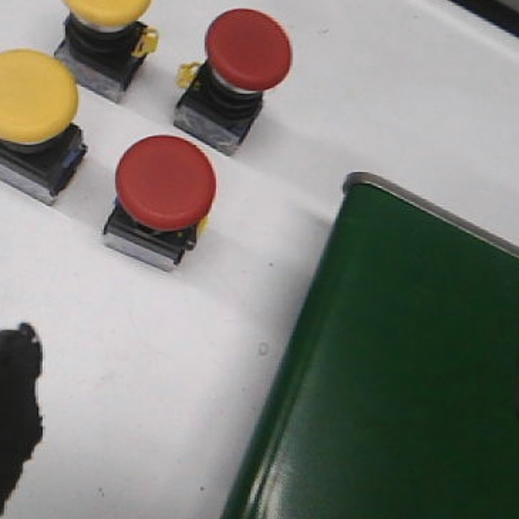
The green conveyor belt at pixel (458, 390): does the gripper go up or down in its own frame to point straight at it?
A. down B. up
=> A. down
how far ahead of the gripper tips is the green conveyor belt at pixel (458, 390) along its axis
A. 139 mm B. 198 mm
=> A. 139 mm
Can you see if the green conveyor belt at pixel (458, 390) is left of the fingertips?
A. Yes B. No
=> B. No
